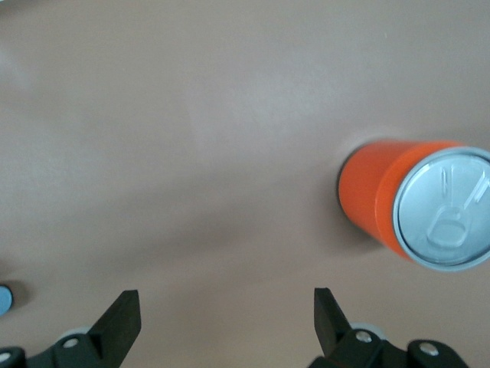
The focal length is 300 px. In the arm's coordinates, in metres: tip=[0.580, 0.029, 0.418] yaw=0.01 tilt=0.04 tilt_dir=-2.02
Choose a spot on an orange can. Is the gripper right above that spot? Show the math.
Orange can: pixel (417, 195)
Spot straight below the gripper: (242, 183)
Offset right in the picture ≈ 0.231 m
Offset up in the picture ≈ 0.011 m, ignoring height (the point only appears below the landing spot because of the viewpoint)
Picture right, in the arm's axes = (cos(yaw), sin(yaw)) = (cos(0.01), sin(0.01)) = (1.000, 0.010)
Picture up, in the arm's axes = (-sin(yaw), cos(yaw)) = (-0.010, 1.000)
Move = offset right * picture right + offset up * picture up = 0.231 * (1.000, 0.010) + 0.011 * (-0.010, 1.000) = (0.231, 0.013) m
New position = tip + move = (0.580, 0.029) + (0.231, 0.013) = (0.811, 0.042) m
Length of the move = sqrt(0.231^2 + 0.013^2) = 0.231 m
Lined up (within 0.02 m)? 0.231 >= 0.02, so no
